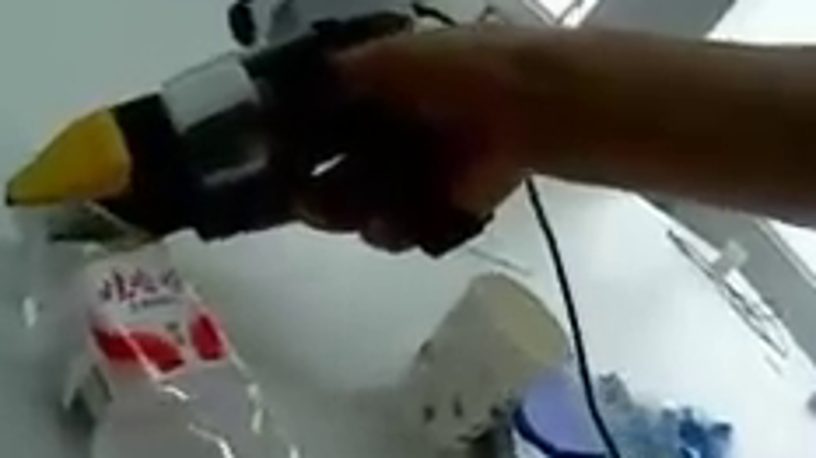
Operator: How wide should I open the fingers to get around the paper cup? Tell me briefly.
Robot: For the paper cup, the width is 5.1 centimeters.
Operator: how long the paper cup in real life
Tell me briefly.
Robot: Tip to tip, the paper cup measures about 8.7 centimeters.
